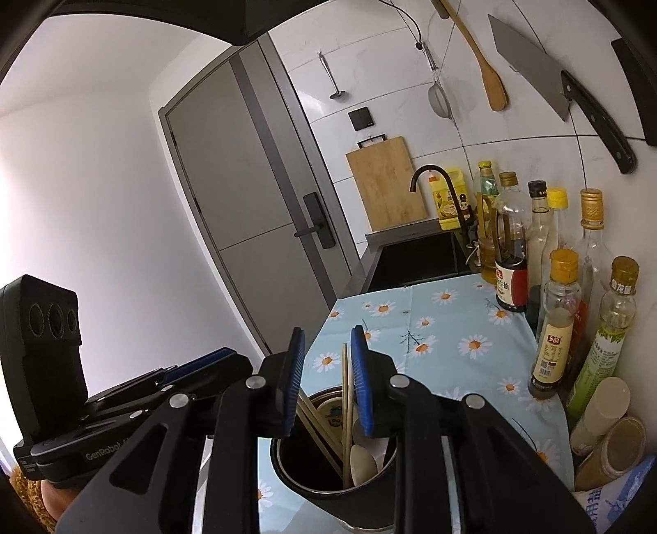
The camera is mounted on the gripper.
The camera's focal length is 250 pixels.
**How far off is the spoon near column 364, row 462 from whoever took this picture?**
136 mm

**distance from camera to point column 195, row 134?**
1187 mm

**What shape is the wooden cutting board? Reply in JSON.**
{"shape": "rectangular"}

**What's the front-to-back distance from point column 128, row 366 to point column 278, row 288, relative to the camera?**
565 mm

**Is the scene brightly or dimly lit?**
Brightly lit

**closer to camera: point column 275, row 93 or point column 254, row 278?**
point column 275, row 93

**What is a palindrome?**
A palindrome is a word or phrase that reads the same forwards and backwards.

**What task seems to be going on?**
Handling utensils in a dark container

